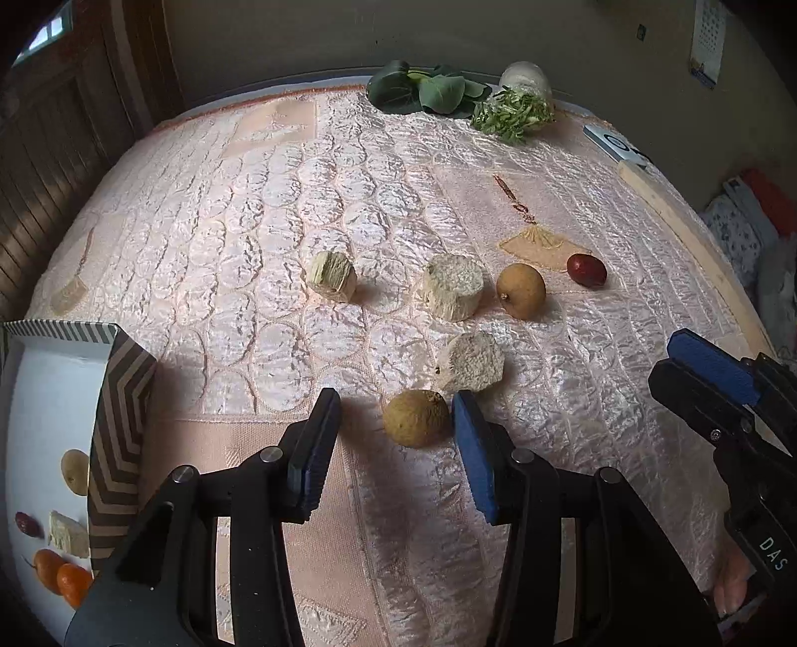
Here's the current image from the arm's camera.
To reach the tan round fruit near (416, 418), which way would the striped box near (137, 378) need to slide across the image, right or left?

Right

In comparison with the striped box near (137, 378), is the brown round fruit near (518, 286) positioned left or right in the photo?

Right

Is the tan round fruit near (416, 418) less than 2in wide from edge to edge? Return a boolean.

True

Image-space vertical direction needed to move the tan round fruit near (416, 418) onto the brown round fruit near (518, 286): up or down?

Up

